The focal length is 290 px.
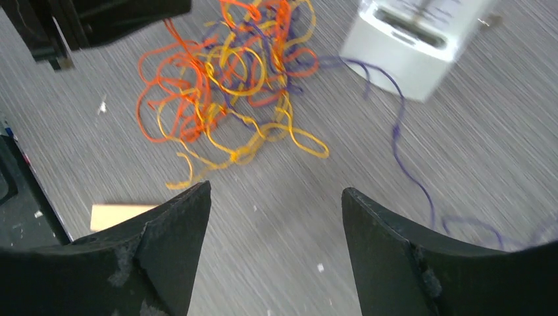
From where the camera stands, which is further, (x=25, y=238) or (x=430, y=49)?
(x=25, y=238)

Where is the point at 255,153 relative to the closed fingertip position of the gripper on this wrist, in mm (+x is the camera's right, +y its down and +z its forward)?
(-21, -23, 128)

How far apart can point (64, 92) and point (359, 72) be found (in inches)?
12.44

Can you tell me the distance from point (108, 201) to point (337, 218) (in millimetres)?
229

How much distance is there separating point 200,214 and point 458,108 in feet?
0.824

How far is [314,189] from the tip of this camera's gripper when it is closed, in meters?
0.123

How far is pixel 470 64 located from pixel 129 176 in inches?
13.80

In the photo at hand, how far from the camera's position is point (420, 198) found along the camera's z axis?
255mm

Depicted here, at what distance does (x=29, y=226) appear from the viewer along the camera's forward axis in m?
0.292

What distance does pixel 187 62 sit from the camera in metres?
0.297

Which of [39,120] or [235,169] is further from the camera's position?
[39,120]

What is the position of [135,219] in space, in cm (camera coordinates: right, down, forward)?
(-4.9, 2.0, 9.6)

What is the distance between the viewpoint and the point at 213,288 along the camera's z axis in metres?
0.265

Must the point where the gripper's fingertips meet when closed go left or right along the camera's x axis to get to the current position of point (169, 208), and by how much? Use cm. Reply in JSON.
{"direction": "left", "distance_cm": 3.8}

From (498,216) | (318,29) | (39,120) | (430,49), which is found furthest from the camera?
(39,120)

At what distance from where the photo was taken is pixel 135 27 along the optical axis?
0.187m

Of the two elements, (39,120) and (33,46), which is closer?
(33,46)

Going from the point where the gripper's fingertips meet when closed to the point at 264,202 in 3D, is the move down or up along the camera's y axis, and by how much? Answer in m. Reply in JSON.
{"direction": "down", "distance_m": 0.024}

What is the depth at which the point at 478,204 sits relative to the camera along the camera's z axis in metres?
0.249

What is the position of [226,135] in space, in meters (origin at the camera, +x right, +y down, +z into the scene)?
(-0.054, -0.023, 0.283)

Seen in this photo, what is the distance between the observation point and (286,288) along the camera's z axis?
25.8 cm

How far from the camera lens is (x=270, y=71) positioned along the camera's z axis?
0.286 metres

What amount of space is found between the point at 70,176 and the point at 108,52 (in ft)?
0.461

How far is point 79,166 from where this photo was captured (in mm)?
296

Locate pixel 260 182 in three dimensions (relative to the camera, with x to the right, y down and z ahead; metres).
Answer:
(-0.019, 0.023, 0.273)

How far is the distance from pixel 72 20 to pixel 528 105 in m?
0.353

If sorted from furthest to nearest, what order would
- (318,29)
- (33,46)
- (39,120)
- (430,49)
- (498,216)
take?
1. (39,120)
2. (318,29)
3. (498,216)
4. (430,49)
5. (33,46)
